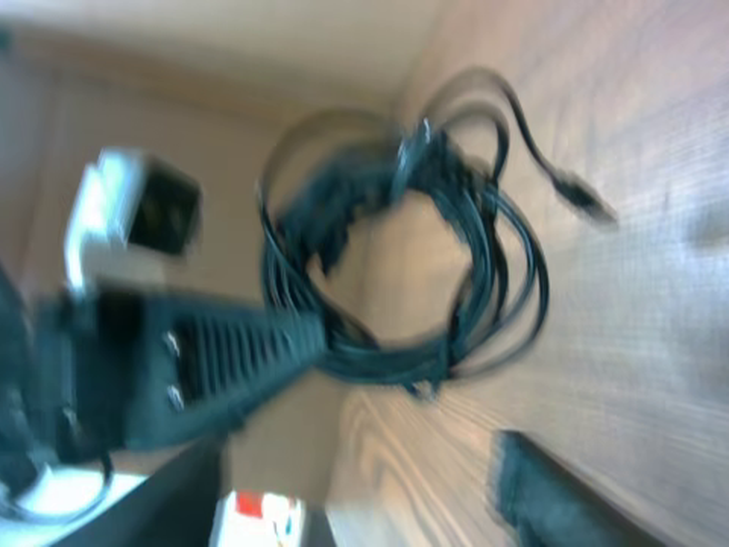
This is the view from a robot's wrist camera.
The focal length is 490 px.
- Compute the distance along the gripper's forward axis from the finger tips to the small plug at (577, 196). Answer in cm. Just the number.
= 21.4
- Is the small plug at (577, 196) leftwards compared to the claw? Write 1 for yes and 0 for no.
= 0
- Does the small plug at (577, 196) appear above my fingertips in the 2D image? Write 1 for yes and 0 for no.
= 1
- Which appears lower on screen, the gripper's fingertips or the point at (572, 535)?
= the point at (572, 535)
